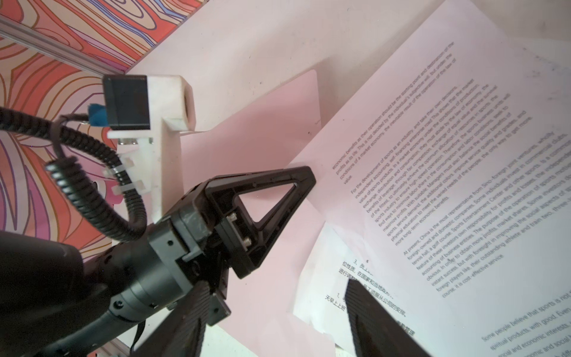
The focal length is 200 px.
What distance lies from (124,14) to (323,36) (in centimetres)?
52.3

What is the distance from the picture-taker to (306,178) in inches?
6.22

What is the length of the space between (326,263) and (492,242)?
0.14 meters

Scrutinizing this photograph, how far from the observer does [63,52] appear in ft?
1.86

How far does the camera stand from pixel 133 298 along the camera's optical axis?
129mm

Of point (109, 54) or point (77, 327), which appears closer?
point (77, 327)

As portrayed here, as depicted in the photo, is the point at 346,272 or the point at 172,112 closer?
the point at 172,112

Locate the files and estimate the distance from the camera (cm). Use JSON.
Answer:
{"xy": [448, 185], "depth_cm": 15.8}

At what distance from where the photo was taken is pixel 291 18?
29.9cm

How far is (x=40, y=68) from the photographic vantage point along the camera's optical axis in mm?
539

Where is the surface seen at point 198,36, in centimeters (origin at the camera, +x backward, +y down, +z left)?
(-43.0, -28.6, 16.3)

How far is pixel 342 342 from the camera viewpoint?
21.8 centimetres

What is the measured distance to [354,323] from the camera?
85 mm

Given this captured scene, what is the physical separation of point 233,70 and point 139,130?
0.28 m

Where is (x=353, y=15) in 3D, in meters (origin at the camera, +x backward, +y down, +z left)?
(-0.247, -0.189, -0.097)

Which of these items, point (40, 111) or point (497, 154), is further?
point (40, 111)

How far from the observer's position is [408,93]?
0.16m

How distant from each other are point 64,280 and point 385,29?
33.7 cm
